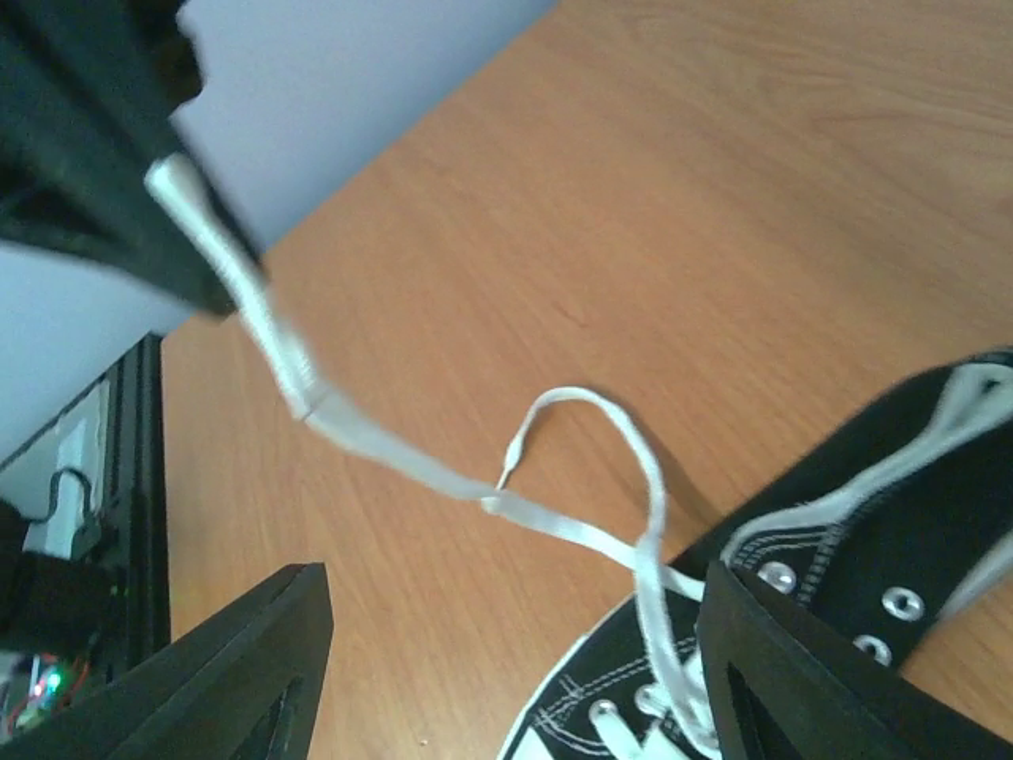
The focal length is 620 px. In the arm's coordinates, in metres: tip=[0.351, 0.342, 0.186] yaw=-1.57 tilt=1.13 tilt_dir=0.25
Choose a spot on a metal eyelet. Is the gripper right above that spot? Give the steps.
Metal eyelet: at (902, 602)
Spot straight below the gripper: (742, 724)
Gap right in the picture ≈ 0.059 m
Gap up in the picture ≈ 0.026 m
Picture right, in the arm's axes = (cos(yaw), sin(yaw)) = (cos(-1.57), sin(-1.57)) = (0.001, -1.000)
Picture up, in the arm's axes = (-sin(yaw), cos(yaw)) = (1.000, 0.001)
Move = gap right · picture right + gap up · picture up = 0.059 · (0.001, -1.000) + 0.026 · (1.000, 0.001) = (0.026, -0.059) m
Target = tip + move = (0.351, 0.342) + (0.026, -0.059) = (0.377, 0.283) m
Length of the move = √(0.026² + (-0.059)²) = 0.064 m
Lined up (within 0.02 m)? 0.064 ≥ 0.02, so no
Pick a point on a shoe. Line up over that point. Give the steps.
Shoe: at (884, 531)
Spot straight below the gripper: (742, 724)
Gap right in the picture ≈ 0.060 m
Gap up in the picture ≈ 0.046 m
Picture right, in the arm's axes = (cos(yaw), sin(yaw)) = (cos(-1.57), sin(-1.57)) = (0.001, -1.000)
Picture up, in the arm's axes = (-sin(yaw), cos(yaw)) = (1.000, 0.001)
Move = gap right · picture right + gap up · picture up = 0.060 · (0.001, -1.000) + 0.046 · (1.000, 0.001) = (0.046, -0.060) m
Target = tip + move = (0.351, 0.342) + (0.046, -0.060) = (0.397, 0.282) m
Length of the move = √(0.046² + (-0.060)²) = 0.076 m
Lined up before moving (within 0.02 m)? 0.076 ≥ 0.02, so no
